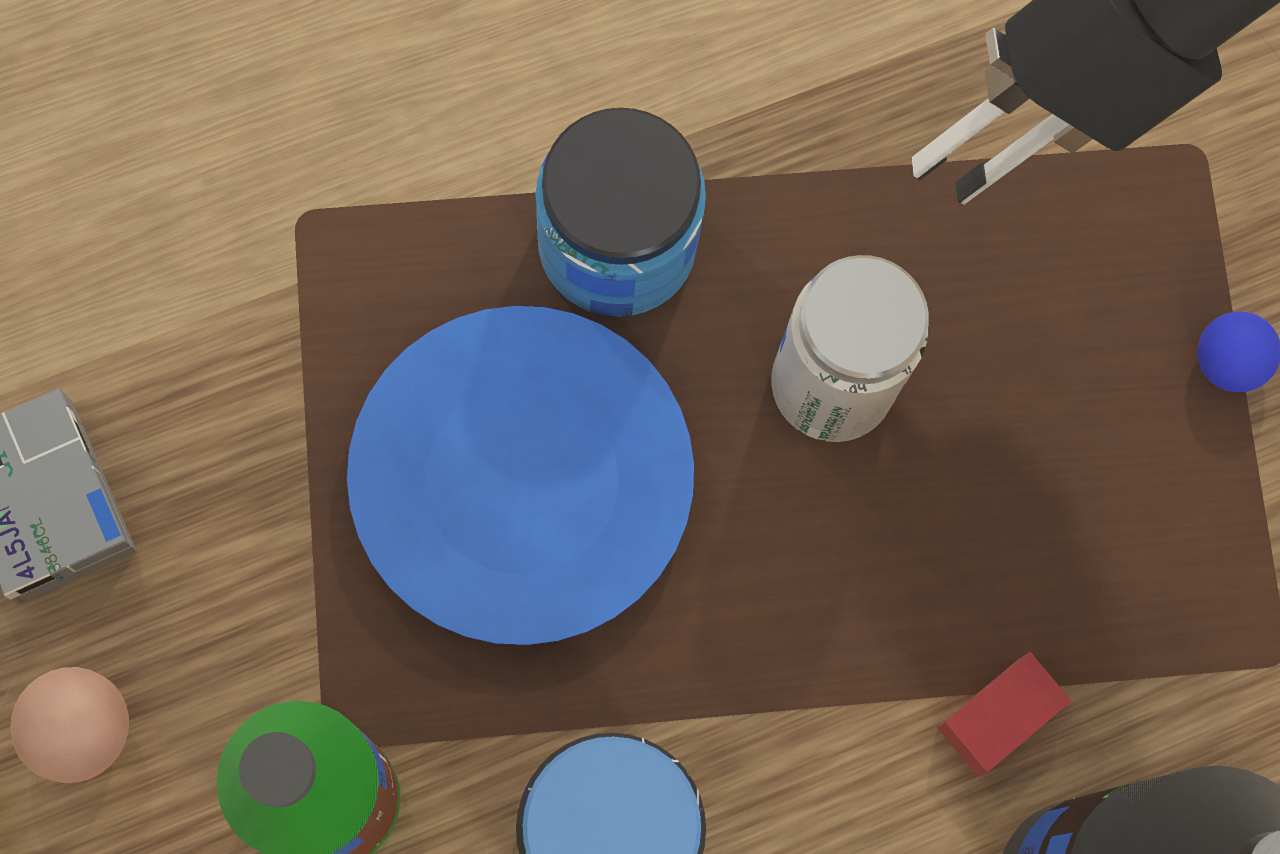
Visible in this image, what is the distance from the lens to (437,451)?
1.092 metres

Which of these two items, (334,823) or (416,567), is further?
(416,567)

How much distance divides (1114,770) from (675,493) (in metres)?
0.267

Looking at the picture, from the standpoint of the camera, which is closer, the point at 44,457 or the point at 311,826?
the point at 311,826

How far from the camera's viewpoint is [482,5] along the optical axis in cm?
205.4

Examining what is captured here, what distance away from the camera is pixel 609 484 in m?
1.091

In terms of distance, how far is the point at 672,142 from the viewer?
1.037 meters

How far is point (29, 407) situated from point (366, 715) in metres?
0.234

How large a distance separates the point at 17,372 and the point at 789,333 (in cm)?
114.5

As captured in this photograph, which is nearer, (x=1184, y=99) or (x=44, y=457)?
(x=1184, y=99)

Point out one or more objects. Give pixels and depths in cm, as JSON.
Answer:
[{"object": "block", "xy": [1004, 714], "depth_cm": 104.8}, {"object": "jar", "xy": [849, 348], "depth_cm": 98.2}]

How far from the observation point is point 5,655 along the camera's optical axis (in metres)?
1.064

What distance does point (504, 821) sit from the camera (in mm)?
1053

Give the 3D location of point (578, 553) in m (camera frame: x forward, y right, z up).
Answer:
(1.082, -0.032, -0.066)

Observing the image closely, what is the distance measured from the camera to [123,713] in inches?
40.38

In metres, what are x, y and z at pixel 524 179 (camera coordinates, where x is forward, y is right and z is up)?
(2.014, -0.112, 0.240)

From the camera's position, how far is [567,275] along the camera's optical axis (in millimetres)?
1071

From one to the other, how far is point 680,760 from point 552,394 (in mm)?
203
